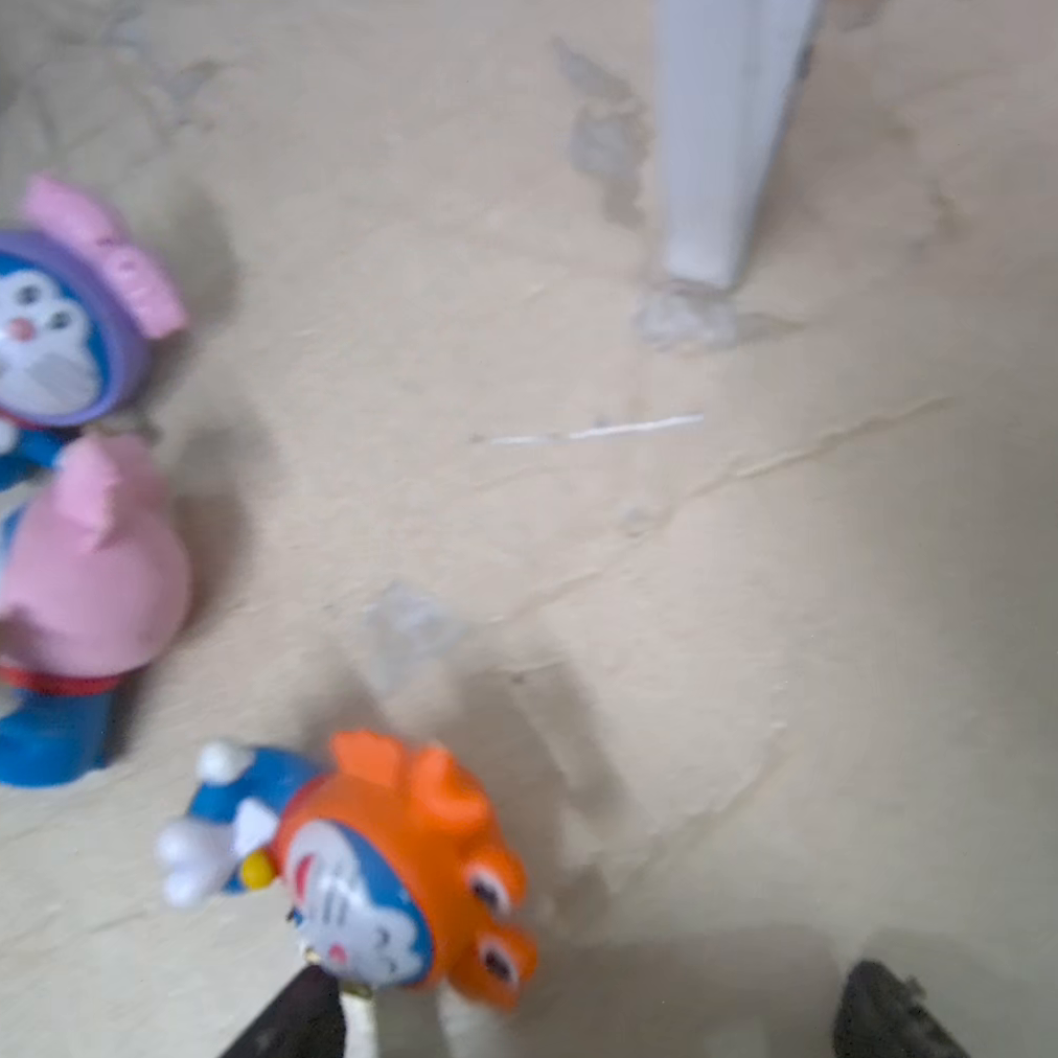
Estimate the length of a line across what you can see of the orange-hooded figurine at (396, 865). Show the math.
True size ≈ 4.8 cm
Endpoints: (175, 821), (524, 891)
Apparent size = √((524 − 175)² + (891 − 821)²) = 356 px
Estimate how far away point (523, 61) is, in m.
0.139
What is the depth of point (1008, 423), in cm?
11.3
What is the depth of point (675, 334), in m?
0.123
